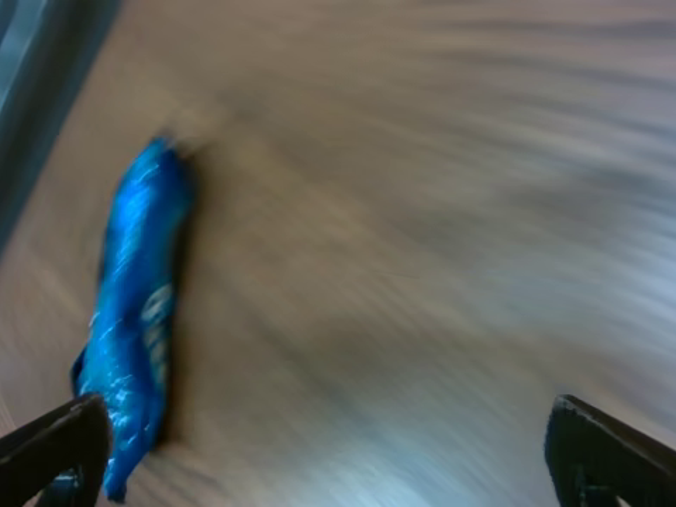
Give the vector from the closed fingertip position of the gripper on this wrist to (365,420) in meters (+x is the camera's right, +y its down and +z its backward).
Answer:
(0.015, 0.042, -0.114)

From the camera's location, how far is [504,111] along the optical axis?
185 millimetres

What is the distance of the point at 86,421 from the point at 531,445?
0.16m

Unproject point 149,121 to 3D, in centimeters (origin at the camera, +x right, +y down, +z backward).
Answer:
(-11.9, -8.3, -28.5)

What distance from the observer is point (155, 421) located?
244 millimetres

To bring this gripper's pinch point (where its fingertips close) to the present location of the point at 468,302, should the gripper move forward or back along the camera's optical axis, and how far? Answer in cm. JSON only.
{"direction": "forward", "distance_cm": 9.5}

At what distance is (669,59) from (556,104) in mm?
37

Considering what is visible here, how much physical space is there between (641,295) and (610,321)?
0.045ft

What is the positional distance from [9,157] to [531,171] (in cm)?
33.5

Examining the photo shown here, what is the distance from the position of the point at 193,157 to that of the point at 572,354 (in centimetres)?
21.8

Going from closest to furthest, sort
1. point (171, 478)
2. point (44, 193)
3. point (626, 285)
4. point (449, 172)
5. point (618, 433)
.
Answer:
point (618, 433) < point (626, 285) < point (449, 172) < point (171, 478) < point (44, 193)

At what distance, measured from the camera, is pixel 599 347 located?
16.7 cm

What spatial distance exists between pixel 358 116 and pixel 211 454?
197 mm

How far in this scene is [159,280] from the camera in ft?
0.83

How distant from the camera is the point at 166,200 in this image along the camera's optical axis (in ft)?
0.81

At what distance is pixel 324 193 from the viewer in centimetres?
22.4

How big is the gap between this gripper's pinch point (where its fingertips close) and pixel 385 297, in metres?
0.12

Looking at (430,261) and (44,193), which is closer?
(430,261)

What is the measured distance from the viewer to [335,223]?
0.22 m

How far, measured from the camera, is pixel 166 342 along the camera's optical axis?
260 millimetres

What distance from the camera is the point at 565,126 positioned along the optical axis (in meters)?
0.17

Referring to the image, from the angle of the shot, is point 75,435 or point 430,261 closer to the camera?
point 75,435

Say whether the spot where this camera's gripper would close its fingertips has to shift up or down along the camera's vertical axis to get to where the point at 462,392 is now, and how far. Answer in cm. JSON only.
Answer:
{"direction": "down", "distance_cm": 2.3}

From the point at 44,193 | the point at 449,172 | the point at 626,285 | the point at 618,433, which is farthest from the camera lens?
the point at 44,193

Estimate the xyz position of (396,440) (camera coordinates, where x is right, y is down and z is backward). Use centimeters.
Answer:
(2.6, 8.2, -20.2)

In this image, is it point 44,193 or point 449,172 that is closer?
point 449,172

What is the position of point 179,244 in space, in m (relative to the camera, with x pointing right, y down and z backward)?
(-0.094, -0.005, -0.269)
